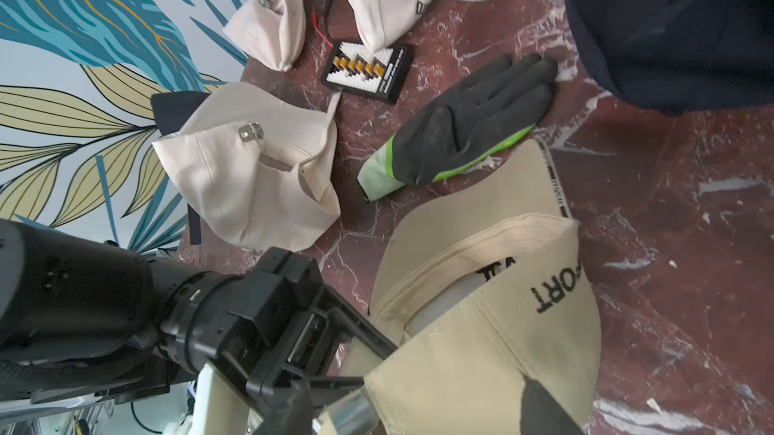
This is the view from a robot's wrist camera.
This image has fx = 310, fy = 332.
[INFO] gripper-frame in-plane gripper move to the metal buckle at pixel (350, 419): Left 2.9 cm, down 5.1 cm.
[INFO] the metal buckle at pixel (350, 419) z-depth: 14.0 cm.
